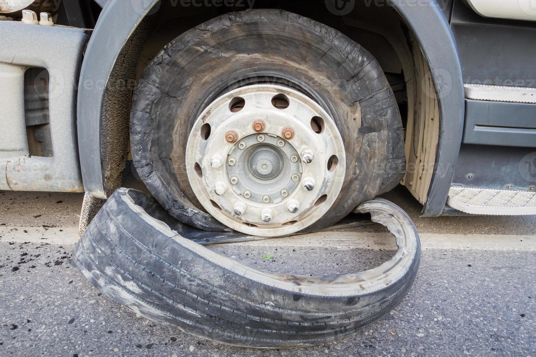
Q: The black rubber tire at (235, 285) is how far from the camera? (in m)
A: 1.25
Q: how far away is pixel (384, 22) from the camera in this shot
(in m)
A: 1.63
Q: Depth reading at pixel (3, 272)? (in m)
A: 1.53
Q: How far from the camera would you say pixel (436, 262) is? (in m)
A: 1.68
Q: Work out how far pixel (390, 126) is from the camera's viewpoint. (in m)
A: 1.61
